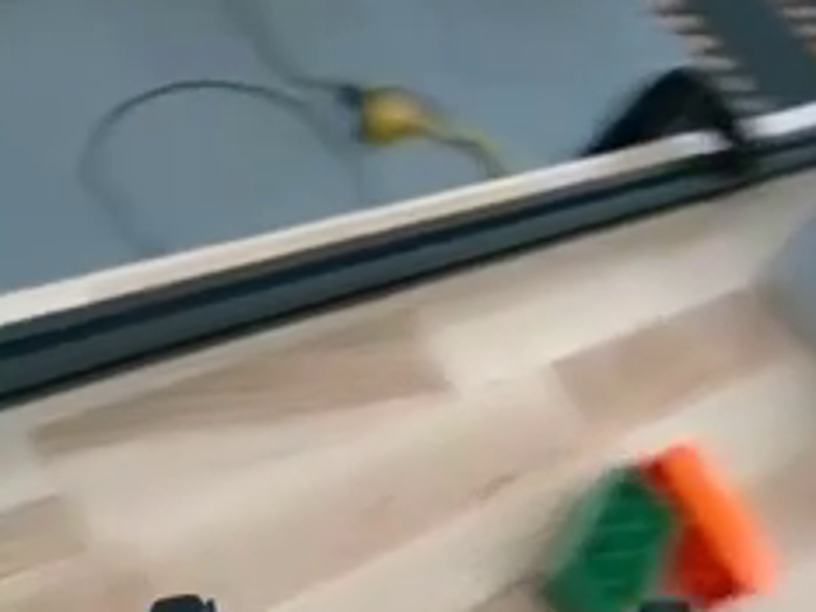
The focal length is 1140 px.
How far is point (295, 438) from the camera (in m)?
0.410
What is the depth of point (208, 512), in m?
0.379
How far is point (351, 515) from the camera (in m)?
0.404
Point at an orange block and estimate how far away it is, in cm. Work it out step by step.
Pixel: (719, 564)
Edge pixels: (682, 445), (732, 594)
Size in pixels = √((732 - 682)² + (594 - 445)²) = 157 px
Real size ≈ 6.1 cm
Depth = focal length · real size / size in pixels = 1140 · 6.1 / 157 = 44.3 cm
